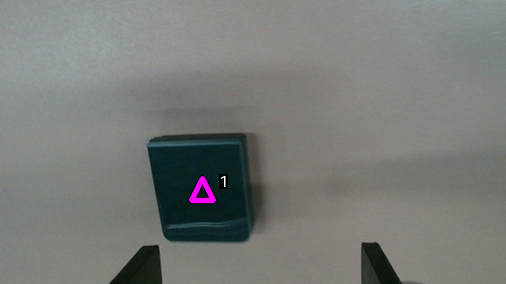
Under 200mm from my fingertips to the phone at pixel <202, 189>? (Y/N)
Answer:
Y
